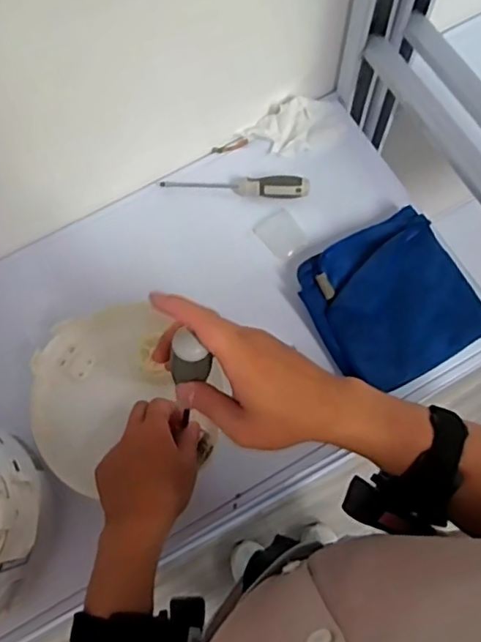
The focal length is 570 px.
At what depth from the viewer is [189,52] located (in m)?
0.652

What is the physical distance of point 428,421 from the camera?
0.425 metres

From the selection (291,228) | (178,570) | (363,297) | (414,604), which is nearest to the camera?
(414,604)

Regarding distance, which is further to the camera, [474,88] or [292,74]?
[292,74]

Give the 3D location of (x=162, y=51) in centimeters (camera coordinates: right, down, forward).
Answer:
(-8.8, -30.3, 64.4)

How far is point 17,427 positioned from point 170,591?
0.979 m

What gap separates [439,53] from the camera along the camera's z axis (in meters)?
0.676

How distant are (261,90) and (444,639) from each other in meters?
0.634

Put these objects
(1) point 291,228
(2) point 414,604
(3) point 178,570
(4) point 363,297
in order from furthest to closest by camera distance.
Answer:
(3) point 178,570, (1) point 291,228, (4) point 363,297, (2) point 414,604

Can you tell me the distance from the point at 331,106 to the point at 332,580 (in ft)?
1.952

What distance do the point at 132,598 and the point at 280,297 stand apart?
0.366 meters

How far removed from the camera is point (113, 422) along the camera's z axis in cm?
61.2

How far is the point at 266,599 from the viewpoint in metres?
0.411

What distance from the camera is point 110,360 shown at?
2.078 ft

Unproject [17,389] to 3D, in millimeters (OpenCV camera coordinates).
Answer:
(-258, 79, 662)

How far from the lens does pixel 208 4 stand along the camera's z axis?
0.617 meters

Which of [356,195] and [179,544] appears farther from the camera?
[179,544]

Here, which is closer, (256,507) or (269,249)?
(269,249)

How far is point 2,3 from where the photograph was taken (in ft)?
1.874

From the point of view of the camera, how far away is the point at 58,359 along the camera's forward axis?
2.066 ft

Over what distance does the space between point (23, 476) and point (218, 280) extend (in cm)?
32.2

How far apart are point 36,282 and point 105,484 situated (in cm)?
29.9

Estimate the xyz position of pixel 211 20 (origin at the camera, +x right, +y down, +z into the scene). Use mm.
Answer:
(-32, -331, 631)
